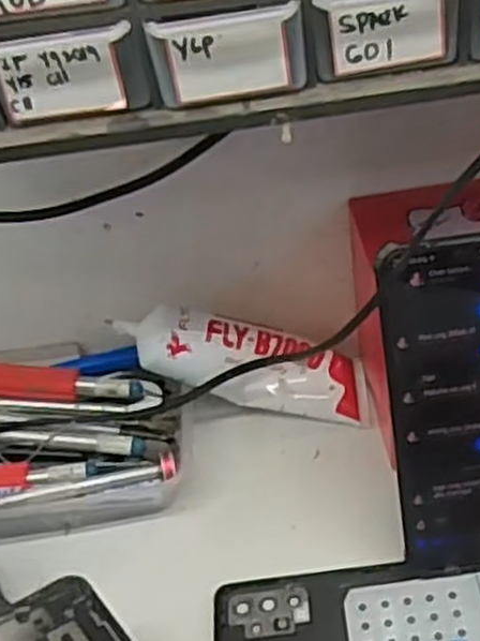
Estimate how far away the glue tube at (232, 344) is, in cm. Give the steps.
Edges: (107, 324), (365, 387)
Physical span ≈ 15.4 cm
Apparent span = √((365 - 107)² + (387 - 324)²) = 266 px
Focal length ≈ 820 px
Depth = focal length · physical span / apparent span = 820 · 15.4 / 266 = 47.5 cm
